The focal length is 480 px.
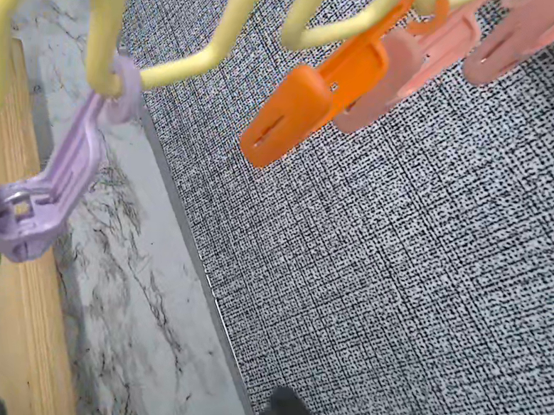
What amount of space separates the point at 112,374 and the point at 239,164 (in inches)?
10.10

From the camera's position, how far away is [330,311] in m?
0.50

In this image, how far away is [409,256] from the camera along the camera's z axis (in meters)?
0.46

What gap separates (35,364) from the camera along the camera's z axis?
0.35 metres

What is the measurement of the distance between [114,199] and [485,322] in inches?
14.11

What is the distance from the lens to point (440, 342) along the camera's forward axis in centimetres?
44.7

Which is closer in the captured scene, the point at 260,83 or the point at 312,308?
the point at 312,308

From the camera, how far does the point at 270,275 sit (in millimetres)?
537

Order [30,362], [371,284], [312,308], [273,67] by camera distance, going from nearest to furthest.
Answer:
[30,362] → [371,284] → [312,308] → [273,67]

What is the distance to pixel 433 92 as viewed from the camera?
45.4cm

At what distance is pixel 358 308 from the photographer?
0.49m

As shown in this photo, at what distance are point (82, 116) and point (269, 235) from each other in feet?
1.47

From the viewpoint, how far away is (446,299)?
0.45 m

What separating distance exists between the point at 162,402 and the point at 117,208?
0.20 meters

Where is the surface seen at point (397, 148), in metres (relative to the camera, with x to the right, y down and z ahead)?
(0.099, -0.051, 0.468)

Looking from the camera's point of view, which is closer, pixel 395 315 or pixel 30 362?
pixel 30 362

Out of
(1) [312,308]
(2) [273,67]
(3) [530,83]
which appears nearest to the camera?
(3) [530,83]

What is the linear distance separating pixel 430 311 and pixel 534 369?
0.229 ft

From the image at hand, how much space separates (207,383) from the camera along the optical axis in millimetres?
524

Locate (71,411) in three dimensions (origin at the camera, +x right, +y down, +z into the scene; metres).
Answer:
(-0.154, 0.144, 0.347)

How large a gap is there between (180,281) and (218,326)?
0.207 feet

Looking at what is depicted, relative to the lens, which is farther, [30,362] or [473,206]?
[473,206]

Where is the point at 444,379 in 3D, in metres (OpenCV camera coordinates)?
(0.120, 0.122, 0.444)
